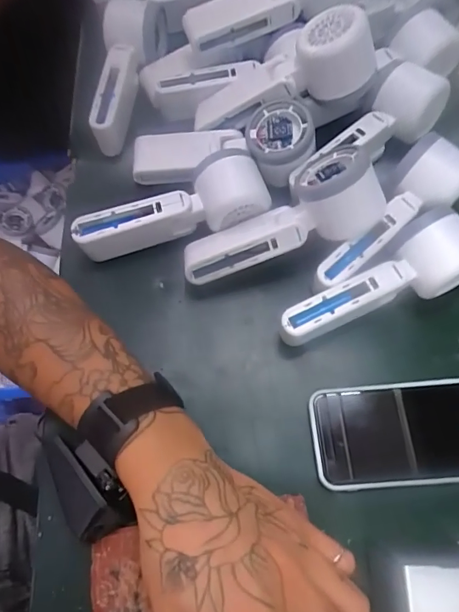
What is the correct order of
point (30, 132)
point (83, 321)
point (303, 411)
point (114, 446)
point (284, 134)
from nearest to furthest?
point (114, 446) < point (83, 321) < point (303, 411) < point (284, 134) < point (30, 132)

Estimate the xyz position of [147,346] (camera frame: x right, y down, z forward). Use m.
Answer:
(-0.068, 0.034, 0.361)

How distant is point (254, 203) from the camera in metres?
0.370

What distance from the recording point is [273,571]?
0.728 ft

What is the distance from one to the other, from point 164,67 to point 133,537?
0.420 meters

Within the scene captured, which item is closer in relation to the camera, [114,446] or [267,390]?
[114,446]

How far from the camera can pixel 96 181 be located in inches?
17.18

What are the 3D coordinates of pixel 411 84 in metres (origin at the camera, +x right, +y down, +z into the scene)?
(0.156, -0.189, 0.389)

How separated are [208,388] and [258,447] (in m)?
0.060

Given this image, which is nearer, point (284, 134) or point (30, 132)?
point (284, 134)

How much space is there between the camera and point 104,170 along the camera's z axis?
430 mm

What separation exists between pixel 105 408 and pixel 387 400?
0.704 feet

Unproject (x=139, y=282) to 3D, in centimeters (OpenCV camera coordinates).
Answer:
(-8.0, -2.0, 38.7)

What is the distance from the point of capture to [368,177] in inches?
13.09

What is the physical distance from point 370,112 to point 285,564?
1.191 feet

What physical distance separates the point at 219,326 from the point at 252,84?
21.8cm

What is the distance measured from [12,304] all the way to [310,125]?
274 mm

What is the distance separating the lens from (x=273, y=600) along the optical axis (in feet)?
0.697

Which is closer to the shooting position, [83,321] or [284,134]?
[83,321]

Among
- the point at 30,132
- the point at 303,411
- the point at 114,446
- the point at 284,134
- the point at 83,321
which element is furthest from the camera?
the point at 30,132

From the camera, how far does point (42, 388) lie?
29.1 centimetres

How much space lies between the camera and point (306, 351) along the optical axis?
370 mm

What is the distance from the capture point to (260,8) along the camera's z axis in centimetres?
40.4
